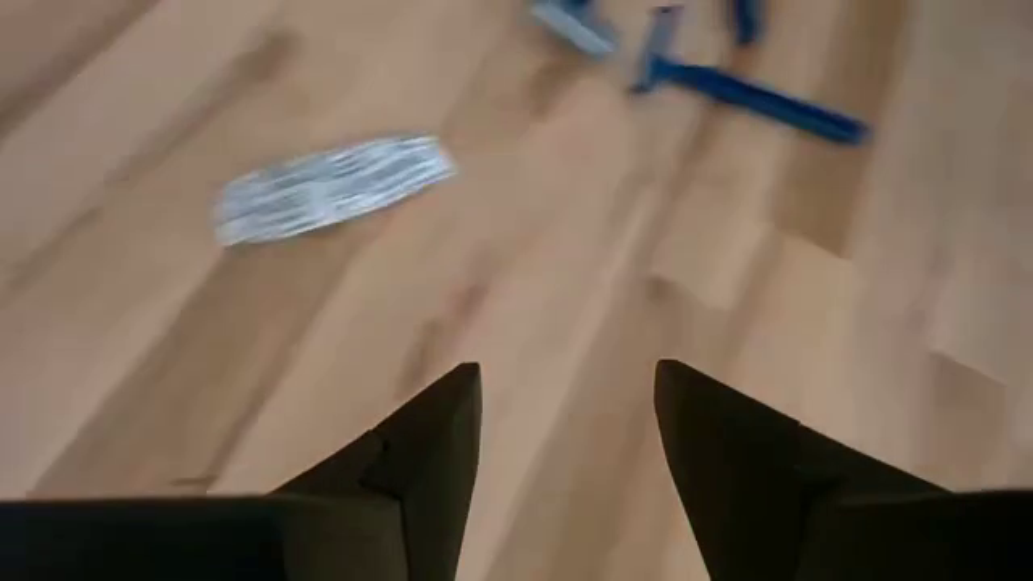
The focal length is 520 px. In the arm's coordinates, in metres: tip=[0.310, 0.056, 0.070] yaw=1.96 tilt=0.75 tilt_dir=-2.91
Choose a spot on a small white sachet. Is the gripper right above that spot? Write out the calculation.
Small white sachet: pixel (328, 186)
Where the gripper would land: (522, 427)
Offset right in the picture ≈ -0.075 m
Offset up in the picture ≈ 0.084 m
Picture right, in the arm's axes = (cos(yaw), sin(yaw)) = (cos(1.96), sin(1.96)) = (-0.379, 0.925)
Picture up, in the arm's axes = (-sin(yaw), cos(yaw)) = (-0.925, -0.379)
Move = offset right · picture right + offset up · picture up = -0.075 · (-0.379, 0.925) + 0.084 · (-0.925, -0.379) = (-0.049, -0.101) m
New position = tip + move = (0.310, 0.056) + (-0.049, -0.101) = (0.261, -0.045) m
Length of the move = √((-0.049)² + (-0.101)²) = 0.112 m
Lined up (within 0.02 m)? 0.112 ≥ 0.02, so no
